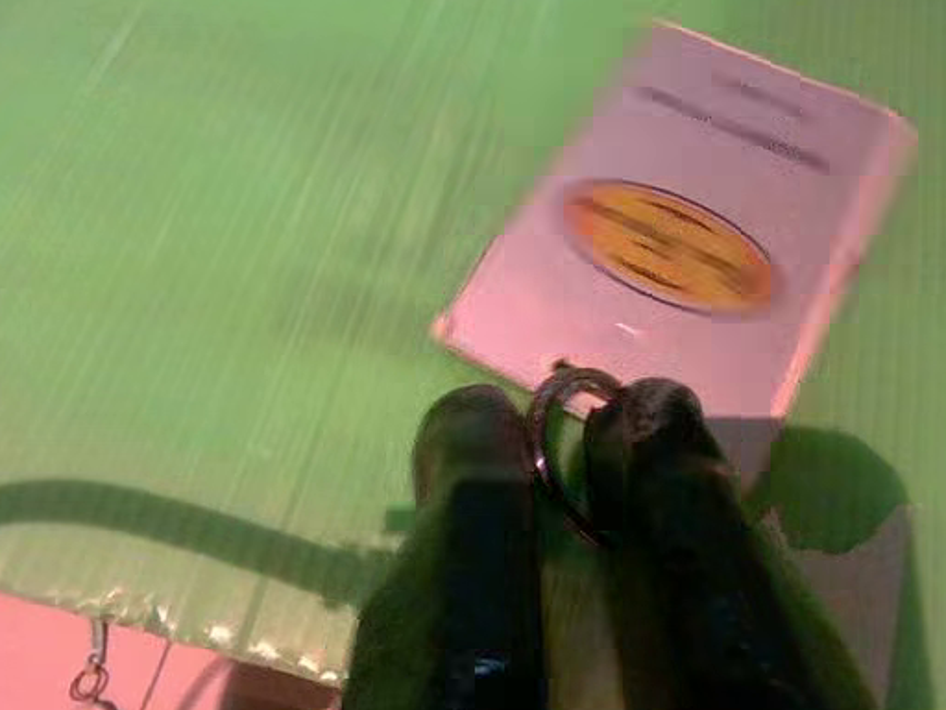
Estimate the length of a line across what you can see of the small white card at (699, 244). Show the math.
Actual size ≈ 6.3 cm
Opposite edges: (550, 172), (835, 310)
Size in the image = √((835 − 550)² + (310 − 172)²) = 317 px
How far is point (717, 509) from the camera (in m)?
0.074
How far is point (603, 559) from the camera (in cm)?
9.1
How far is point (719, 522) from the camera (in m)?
0.072
